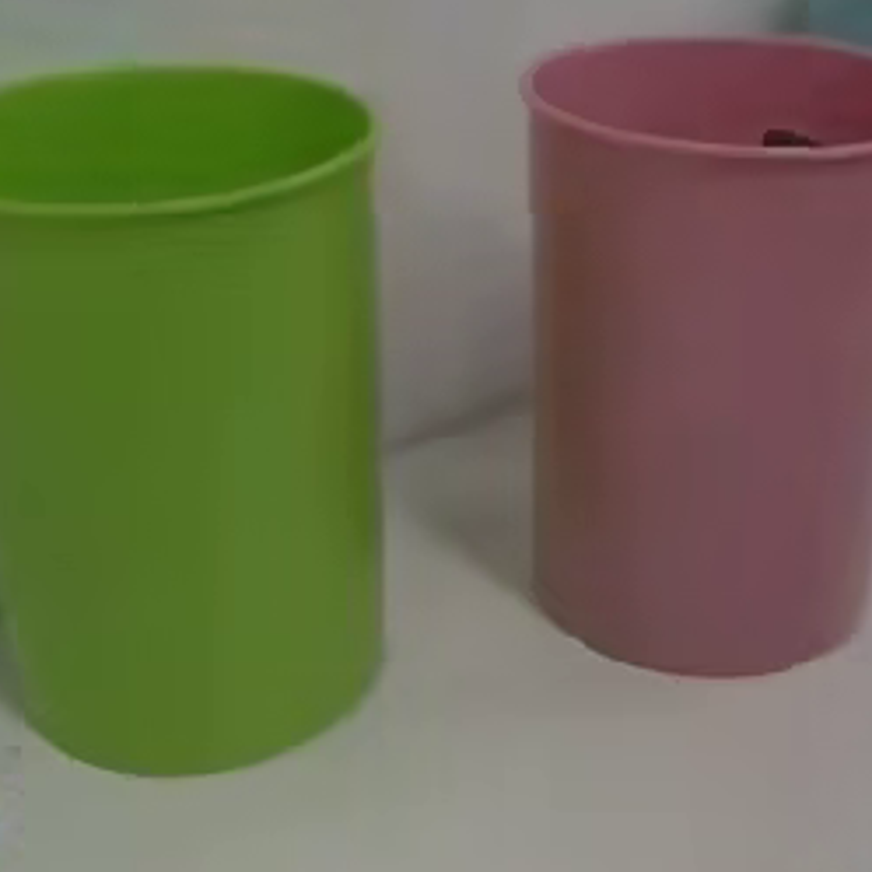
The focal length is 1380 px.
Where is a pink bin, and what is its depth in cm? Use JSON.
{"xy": [730, 302], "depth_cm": 48.3}
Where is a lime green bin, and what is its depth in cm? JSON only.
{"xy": [162, 348], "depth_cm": 43.0}
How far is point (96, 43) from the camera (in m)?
0.535
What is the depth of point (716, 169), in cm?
45.6
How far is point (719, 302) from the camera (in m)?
0.483
